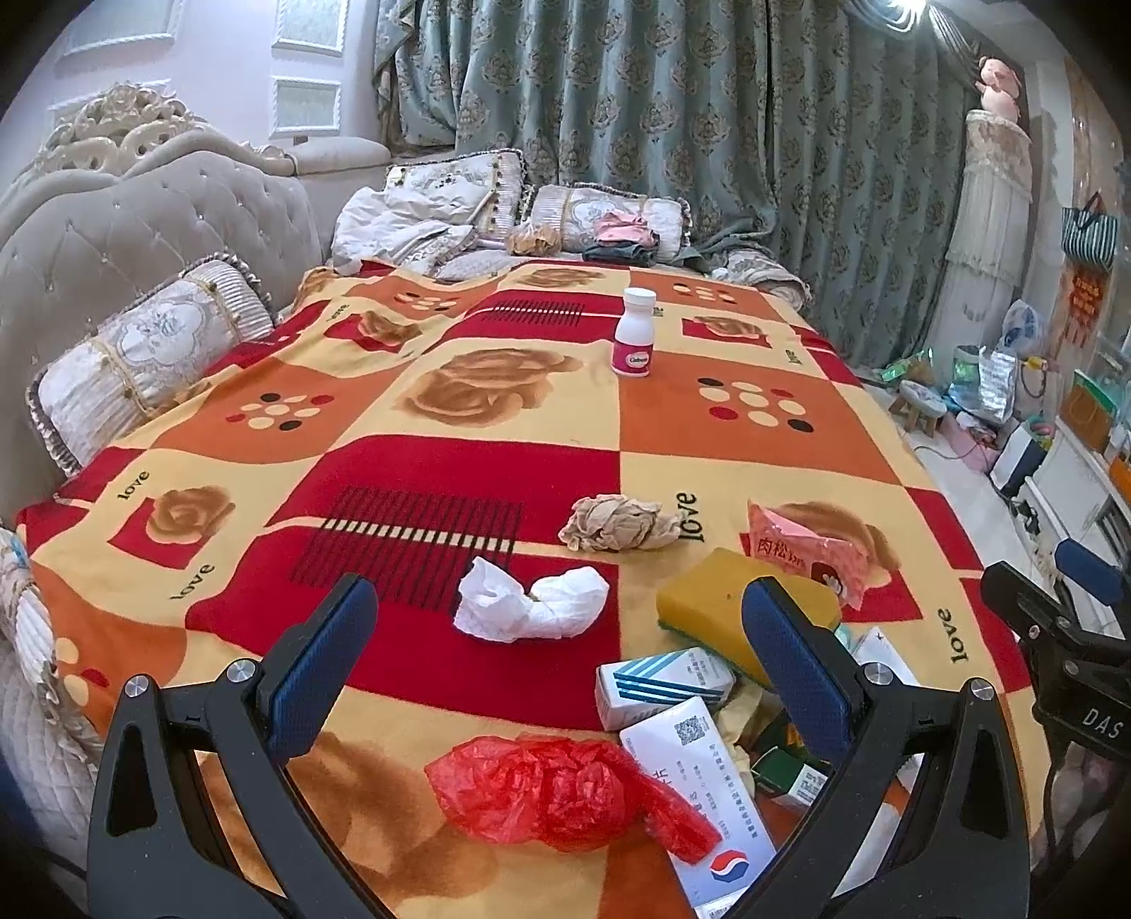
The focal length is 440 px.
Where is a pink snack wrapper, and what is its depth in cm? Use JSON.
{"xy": [806, 552], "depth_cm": 21.7}
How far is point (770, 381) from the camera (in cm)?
54.7
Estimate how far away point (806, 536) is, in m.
0.220
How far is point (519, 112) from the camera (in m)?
1.474
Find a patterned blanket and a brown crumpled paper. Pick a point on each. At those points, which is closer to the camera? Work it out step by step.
Patterned blanket: pixel (495, 396), depth ~ 46.7 cm
Brown crumpled paper: pixel (619, 524), depth ~ 28.6 cm
Depths: 28.6 < 46.7
Closer to the camera: brown crumpled paper
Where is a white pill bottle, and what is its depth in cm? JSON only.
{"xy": [635, 333], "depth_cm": 49.8}
